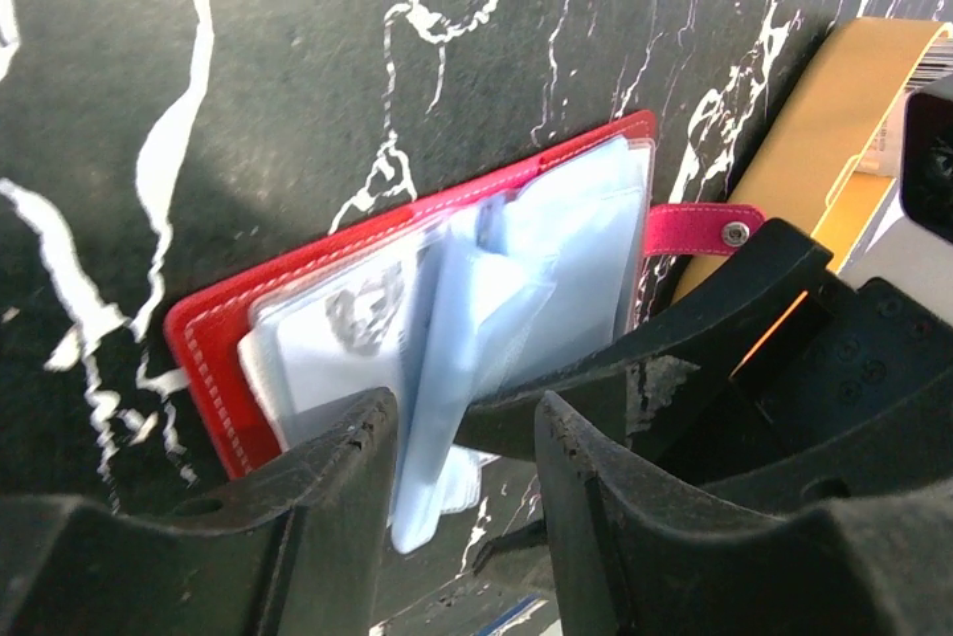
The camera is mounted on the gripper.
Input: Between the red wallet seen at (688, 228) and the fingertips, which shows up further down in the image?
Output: the fingertips
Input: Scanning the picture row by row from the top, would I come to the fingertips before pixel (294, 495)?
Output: yes
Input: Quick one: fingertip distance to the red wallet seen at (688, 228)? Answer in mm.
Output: 122 mm
